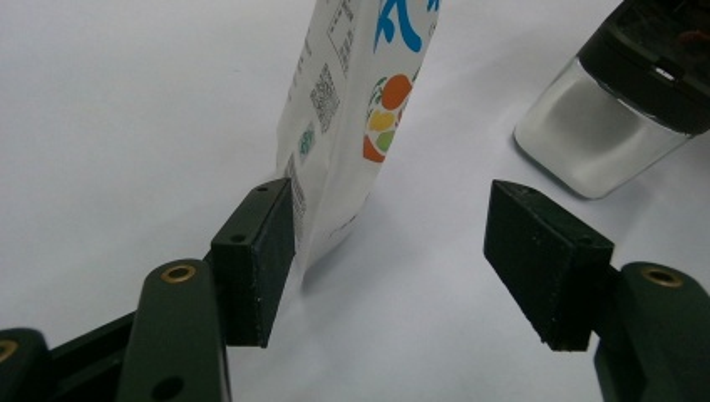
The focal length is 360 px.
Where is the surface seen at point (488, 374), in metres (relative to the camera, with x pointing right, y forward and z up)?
(0.057, 0.156, -0.075)

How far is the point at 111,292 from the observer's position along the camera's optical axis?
139 mm

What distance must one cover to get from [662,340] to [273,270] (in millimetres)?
71

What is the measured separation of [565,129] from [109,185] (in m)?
0.243

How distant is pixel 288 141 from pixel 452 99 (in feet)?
0.512

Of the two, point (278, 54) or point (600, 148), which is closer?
point (600, 148)

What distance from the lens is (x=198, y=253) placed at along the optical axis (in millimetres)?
155

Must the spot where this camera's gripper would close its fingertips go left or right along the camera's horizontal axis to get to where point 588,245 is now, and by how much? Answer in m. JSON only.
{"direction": "right", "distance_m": 0.036}

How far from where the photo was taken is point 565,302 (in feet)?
0.242

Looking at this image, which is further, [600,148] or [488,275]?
[600,148]

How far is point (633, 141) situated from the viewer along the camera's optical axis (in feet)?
0.633

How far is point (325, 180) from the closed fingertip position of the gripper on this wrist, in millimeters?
21

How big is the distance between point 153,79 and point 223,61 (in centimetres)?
4.3

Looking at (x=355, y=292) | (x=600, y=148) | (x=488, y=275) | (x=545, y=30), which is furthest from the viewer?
(x=545, y=30)

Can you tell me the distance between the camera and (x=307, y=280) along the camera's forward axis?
0.160 metres

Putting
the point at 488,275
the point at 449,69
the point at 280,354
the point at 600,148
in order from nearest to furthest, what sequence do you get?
the point at 280,354 < the point at 488,275 < the point at 600,148 < the point at 449,69

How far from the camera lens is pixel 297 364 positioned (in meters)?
0.141

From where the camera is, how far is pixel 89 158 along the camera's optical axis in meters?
0.168

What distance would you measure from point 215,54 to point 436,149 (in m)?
0.150

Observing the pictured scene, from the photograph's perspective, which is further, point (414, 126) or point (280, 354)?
point (414, 126)

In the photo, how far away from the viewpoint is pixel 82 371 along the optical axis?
0.061 m

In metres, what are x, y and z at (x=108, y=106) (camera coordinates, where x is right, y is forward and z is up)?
(-0.128, 0.186, 0.049)

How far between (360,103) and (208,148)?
104 millimetres

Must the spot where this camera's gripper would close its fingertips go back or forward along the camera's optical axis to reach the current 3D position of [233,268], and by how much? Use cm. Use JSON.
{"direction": "back", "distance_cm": 4.0}

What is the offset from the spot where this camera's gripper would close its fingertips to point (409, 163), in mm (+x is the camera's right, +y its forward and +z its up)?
(22, 102, 24)

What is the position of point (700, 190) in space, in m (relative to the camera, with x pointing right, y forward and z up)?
(0.256, 0.267, 0.008)

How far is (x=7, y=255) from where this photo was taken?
138mm
